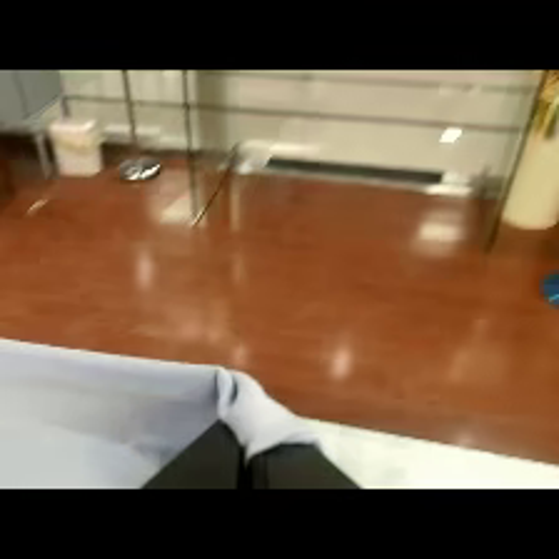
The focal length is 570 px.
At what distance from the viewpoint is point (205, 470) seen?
0.458ft

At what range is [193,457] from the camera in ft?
0.482
